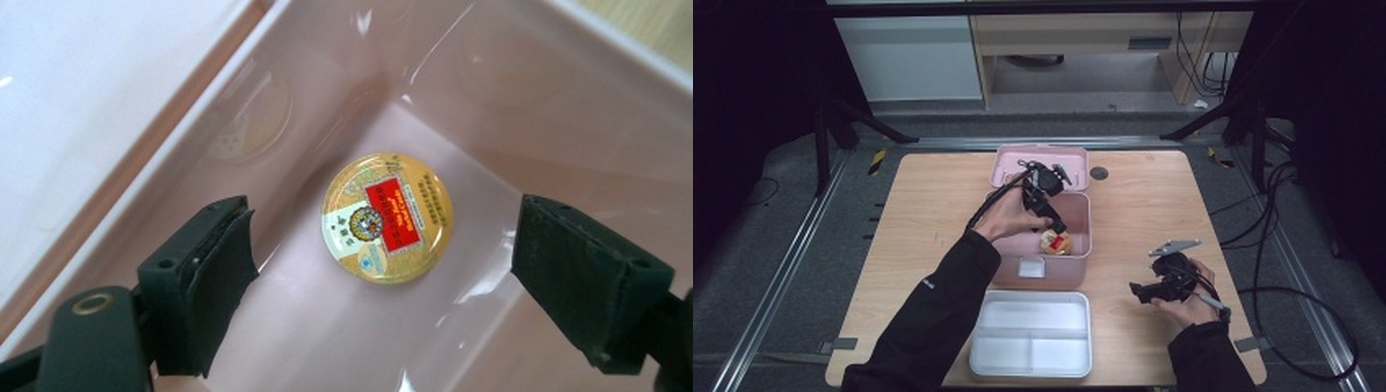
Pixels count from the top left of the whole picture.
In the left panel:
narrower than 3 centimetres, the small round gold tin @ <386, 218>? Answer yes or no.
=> No.
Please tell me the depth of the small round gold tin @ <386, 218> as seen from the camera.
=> It's roughly 0.185 metres from the lens.
